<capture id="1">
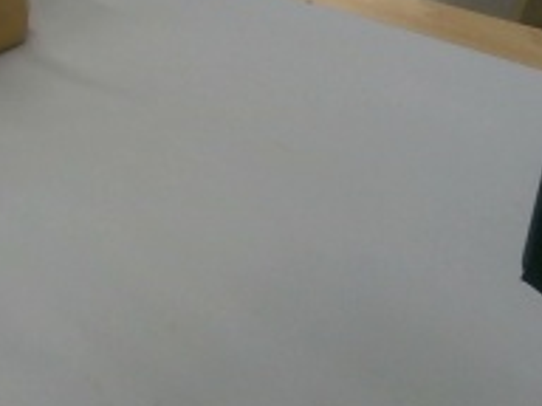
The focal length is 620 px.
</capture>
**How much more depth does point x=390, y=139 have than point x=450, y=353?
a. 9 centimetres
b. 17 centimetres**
a. 9 centimetres

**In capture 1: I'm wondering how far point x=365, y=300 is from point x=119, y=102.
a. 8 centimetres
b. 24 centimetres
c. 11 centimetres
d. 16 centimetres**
d. 16 centimetres

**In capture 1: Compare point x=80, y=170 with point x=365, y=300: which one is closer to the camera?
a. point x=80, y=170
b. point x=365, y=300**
b. point x=365, y=300

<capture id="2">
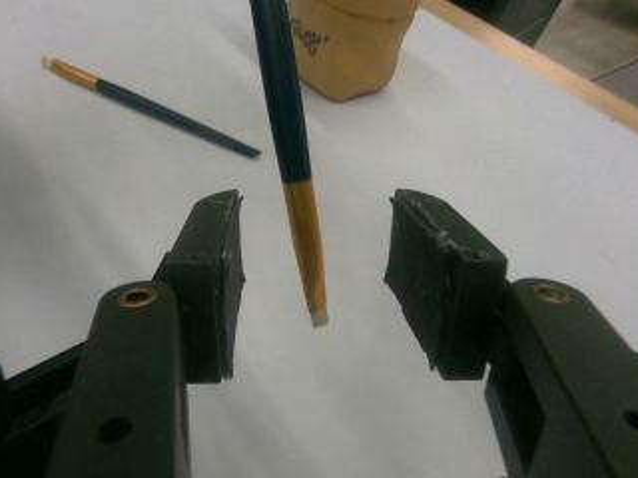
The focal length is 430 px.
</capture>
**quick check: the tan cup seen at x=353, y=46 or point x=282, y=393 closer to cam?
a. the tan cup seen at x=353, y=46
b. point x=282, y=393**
b. point x=282, y=393

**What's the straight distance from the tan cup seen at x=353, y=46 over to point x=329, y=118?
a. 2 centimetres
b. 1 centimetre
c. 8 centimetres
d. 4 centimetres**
d. 4 centimetres

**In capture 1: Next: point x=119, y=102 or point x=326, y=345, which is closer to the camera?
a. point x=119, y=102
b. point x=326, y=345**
b. point x=326, y=345

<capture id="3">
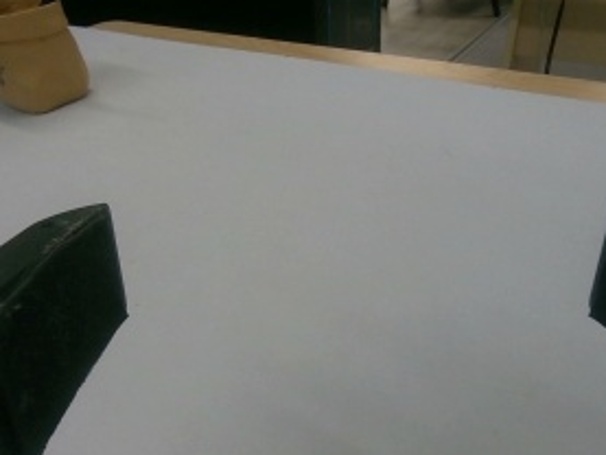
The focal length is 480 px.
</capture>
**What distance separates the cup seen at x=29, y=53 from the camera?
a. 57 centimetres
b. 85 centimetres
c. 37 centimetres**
c. 37 centimetres

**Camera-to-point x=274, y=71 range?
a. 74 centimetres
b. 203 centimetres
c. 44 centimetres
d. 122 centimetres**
c. 44 centimetres

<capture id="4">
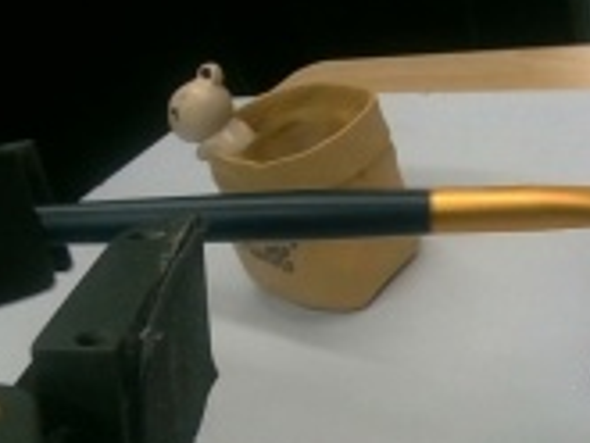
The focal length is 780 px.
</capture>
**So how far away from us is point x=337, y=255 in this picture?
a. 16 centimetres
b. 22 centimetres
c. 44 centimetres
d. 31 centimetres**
d. 31 centimetres

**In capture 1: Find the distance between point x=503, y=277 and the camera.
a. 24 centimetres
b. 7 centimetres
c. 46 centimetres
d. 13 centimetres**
a. 24 centimetres

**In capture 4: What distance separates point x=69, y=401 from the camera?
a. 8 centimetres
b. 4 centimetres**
a. 8 centimetres

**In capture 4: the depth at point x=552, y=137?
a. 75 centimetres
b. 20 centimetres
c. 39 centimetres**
c. 39 centimetres

